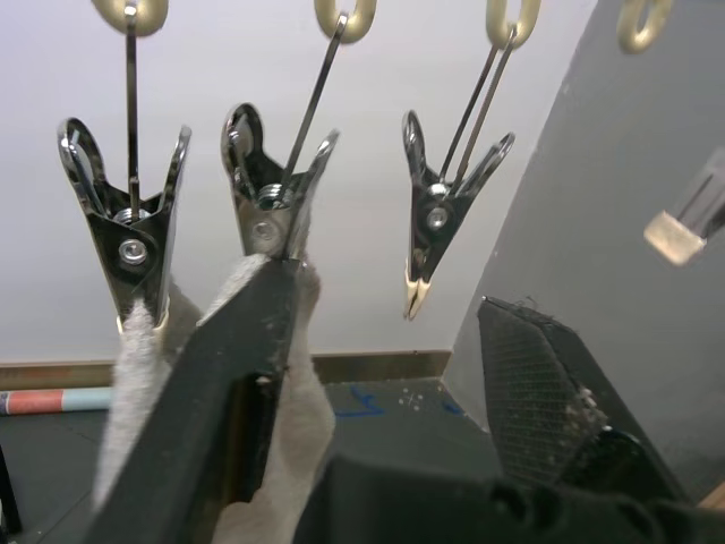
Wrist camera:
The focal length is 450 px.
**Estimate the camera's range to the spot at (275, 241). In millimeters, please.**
117 mm, roughly.

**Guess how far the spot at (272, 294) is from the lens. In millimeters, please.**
I'd say 84 mm.

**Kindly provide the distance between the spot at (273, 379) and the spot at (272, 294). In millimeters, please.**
Around 22 mm, point to point.

